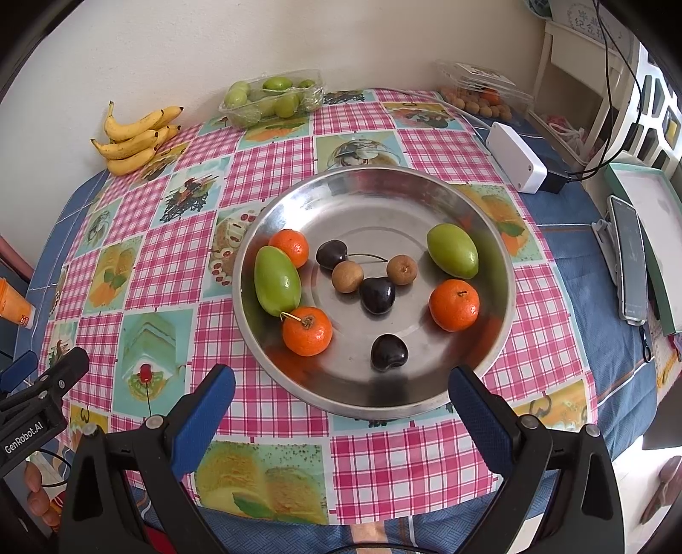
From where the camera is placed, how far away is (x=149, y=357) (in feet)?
0.70

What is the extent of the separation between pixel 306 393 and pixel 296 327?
0.05 m

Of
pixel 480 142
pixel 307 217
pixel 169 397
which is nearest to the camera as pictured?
pixel 169 397

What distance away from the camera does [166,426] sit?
6.1 centimetres

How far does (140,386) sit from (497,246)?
375 mm

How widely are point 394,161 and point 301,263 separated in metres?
0.19

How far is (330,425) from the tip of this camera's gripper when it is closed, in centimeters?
8.2

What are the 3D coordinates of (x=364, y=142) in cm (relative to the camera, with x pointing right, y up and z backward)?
(3.5, 21.4, -32.6)

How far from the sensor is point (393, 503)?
146 millimetres

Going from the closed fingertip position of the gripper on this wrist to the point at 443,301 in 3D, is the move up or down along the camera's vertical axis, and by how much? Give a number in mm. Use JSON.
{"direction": "up", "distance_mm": 30}

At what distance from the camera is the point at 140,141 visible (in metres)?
0.35

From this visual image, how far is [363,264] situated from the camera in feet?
0.79

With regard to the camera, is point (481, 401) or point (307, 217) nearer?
point (481, 401)

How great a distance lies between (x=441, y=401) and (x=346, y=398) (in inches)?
2.54

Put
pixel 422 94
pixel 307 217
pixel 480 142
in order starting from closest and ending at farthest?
pixel 307 217 < pixel 480 142 < pixel 422 94

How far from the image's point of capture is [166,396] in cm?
19.6

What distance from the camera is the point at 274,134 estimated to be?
355 mm

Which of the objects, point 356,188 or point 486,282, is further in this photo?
point 356,188

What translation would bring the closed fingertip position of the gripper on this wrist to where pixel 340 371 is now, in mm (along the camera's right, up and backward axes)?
(0, -25, -70)

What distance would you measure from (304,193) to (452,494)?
0.999ft

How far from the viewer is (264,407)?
191 mm

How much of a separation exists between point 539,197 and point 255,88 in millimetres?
512

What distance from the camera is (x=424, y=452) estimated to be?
0.16 m

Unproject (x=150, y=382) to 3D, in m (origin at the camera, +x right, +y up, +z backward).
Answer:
(-0.192, -0.090, -0.203)

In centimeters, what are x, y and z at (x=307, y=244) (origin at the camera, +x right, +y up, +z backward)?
(-3.1, 4.8, -25.4)

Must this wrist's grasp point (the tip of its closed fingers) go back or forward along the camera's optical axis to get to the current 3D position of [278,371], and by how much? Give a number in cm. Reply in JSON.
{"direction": "forward", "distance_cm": 4.2}

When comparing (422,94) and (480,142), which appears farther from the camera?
(422,94)
